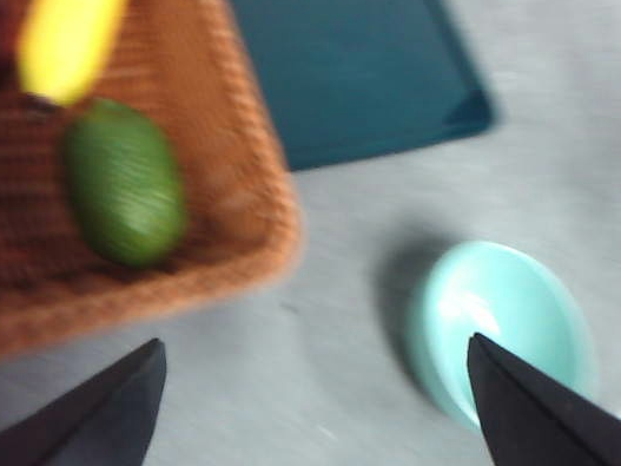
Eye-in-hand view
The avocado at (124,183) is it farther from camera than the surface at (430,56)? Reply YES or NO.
NO
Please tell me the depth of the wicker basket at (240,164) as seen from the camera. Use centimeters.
29.5 centimeters
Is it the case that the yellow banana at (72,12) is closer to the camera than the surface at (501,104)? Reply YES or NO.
YES
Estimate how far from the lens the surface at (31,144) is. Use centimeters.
29.3 centimeters
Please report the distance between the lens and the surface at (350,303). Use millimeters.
352 millimeters
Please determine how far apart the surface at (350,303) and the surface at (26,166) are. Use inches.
8.1 inches
